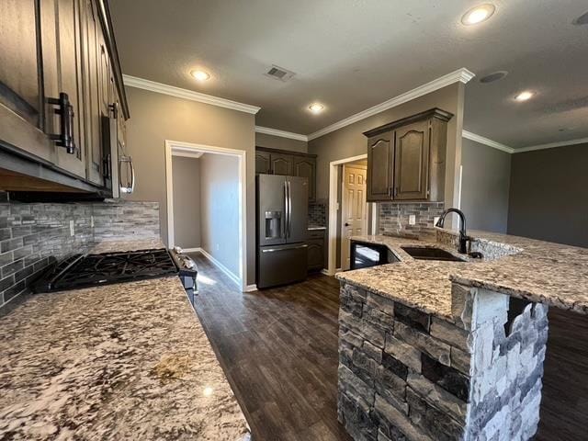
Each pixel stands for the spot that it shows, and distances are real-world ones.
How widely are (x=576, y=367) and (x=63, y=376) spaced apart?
3.39 m

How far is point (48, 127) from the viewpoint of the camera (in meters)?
0.51

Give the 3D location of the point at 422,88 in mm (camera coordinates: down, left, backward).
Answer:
(-1528, -1485, -2844)

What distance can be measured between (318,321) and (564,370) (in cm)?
211

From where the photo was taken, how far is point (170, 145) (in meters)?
2.96

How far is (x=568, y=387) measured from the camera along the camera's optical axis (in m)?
1.84

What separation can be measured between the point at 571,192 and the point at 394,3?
5.95 meters

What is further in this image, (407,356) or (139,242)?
(139,242)

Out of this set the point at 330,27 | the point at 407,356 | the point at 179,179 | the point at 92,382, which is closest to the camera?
the point at 92,382

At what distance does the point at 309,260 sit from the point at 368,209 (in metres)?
1.37

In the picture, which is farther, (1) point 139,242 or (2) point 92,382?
(1) point 139,242

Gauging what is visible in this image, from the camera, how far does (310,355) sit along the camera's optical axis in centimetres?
217

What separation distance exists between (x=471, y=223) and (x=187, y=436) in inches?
234

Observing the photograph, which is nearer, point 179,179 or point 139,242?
point 139,242

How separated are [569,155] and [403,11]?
5817mm

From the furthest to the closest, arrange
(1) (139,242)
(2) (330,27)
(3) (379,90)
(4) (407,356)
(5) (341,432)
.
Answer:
(3) (379,90), (1) (139,242), (2) (330,27), (5) (341,432), (4) (407,356)

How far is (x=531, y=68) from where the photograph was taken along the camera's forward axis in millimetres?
2484

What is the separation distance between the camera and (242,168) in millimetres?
3504

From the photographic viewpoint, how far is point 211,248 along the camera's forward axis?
5574 mm

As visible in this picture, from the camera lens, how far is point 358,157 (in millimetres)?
3783

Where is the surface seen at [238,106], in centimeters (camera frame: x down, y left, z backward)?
(-157, 76, -337)

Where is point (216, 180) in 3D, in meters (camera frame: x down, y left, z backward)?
(-0.82, 1.60, -5.05)

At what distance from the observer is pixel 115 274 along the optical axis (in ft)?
4.20
